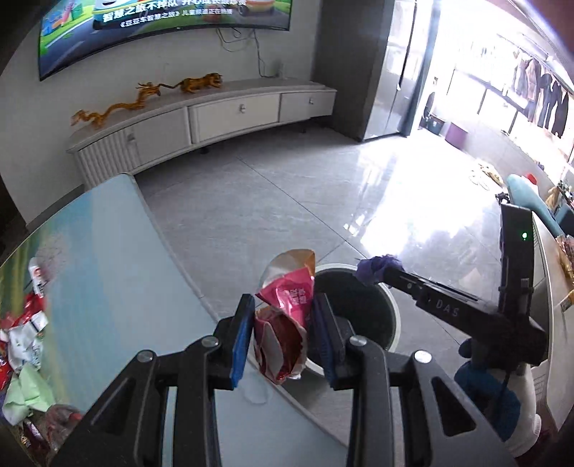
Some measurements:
### Give me the depth of the spot at pixel 191,301. No need to be exact.
7 inches.

### Give me the depth of the spot at pixel 374,295. No need to be exact.
18 inches.

### Give me the depth of the spot at pixel 122,206. No need to be exact.
10 inches.

### Give me the depth of the spot at pixel 190,66. No need to be exact.
35 inches.

### Give me the depth of the spot at pixel 188,251. No need to be exact.
31 inches.

### Give me the depth of the spot at pixel 150,184. No need to be exact.
40 inches.

### From the camera, how far is the spot at pixel 183,102? No need to be exact.
33 inches.

